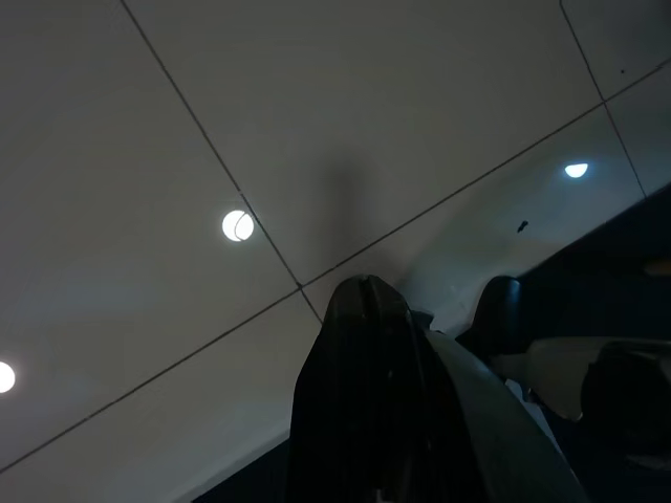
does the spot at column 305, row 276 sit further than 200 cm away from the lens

No

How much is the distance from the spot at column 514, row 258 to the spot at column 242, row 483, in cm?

roughly 57.3 cm

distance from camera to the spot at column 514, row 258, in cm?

It's 71.0 cm away.

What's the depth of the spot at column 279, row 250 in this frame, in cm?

I'd say 65.6 cm.

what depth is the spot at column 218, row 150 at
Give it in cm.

Its depth is about 62.7 cm.

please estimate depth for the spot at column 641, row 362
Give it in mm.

The spot at column 641, row 362 sits about 400 mm away.

